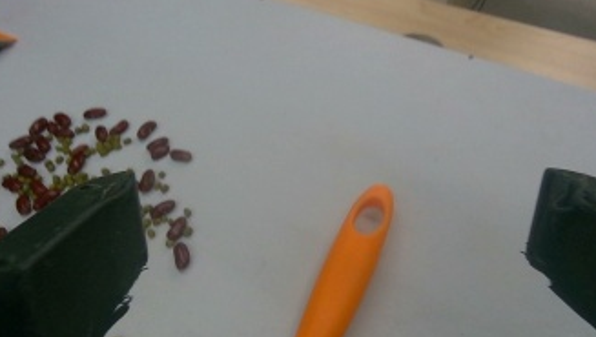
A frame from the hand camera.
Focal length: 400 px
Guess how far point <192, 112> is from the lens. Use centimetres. 29.5 cm
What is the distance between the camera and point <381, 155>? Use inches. 10.2 in
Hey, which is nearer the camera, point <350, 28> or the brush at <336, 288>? the brush at <336, 288>
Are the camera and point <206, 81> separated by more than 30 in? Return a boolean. false
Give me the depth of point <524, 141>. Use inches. 10.3 in
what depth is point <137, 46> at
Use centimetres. 35.2 cm
